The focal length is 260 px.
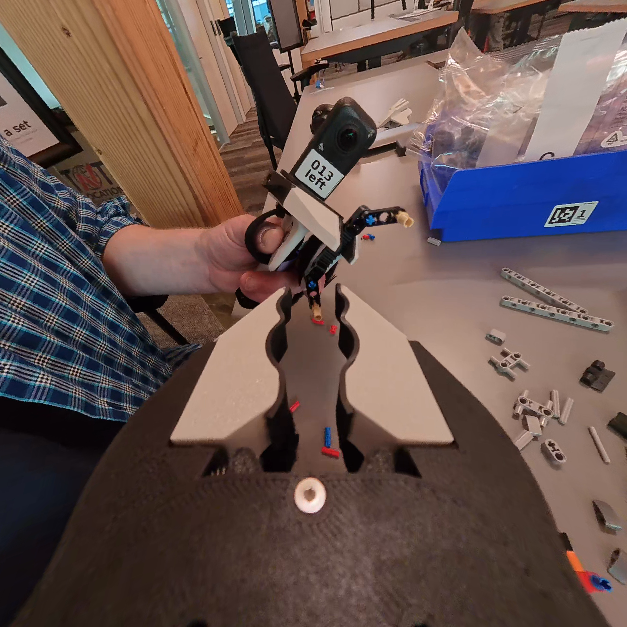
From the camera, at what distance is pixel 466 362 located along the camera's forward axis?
25.3 centimetres

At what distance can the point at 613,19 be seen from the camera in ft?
5.359

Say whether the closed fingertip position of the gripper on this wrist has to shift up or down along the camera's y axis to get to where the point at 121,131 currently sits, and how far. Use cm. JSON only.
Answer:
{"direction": "up", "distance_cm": 31.7}

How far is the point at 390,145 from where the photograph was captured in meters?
0.634

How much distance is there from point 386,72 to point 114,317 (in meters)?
1.539

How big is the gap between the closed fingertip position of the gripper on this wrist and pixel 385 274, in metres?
0.224

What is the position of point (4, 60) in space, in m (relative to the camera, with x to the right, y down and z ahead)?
(-0.495, -0.405, 0.421)

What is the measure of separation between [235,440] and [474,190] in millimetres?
355

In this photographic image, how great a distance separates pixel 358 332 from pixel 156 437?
0.225ft

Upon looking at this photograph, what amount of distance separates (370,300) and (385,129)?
0.626 meters

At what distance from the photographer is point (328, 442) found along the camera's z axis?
226mm

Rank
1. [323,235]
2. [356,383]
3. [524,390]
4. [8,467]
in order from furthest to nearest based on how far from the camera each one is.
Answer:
[524,390]
[8,467]
[323,235]
[356,383]

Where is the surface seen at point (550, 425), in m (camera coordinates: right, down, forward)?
(0.186, 0.088, 0.207)

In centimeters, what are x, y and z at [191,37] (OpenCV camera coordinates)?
(-143.0, -322.9, 307.7)

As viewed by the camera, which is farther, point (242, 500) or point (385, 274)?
point (385, 274)

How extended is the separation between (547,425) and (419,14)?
2.231 metres

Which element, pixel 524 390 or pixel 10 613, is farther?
pixel 524 390

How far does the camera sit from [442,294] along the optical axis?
1.021 feet

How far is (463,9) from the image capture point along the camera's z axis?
295.9cm

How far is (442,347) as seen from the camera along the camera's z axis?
0.268 m

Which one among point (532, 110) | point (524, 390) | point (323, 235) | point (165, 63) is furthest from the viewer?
point (165, 63)

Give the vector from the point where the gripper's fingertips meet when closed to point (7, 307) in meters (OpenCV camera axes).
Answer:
(-0.211, 0.011, 0.028)

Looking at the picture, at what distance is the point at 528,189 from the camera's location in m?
0.292

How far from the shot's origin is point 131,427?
0.213 ft

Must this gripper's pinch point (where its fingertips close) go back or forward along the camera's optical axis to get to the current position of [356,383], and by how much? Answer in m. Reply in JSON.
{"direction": "back", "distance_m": 0.075}

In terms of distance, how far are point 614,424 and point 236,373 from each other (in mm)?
278
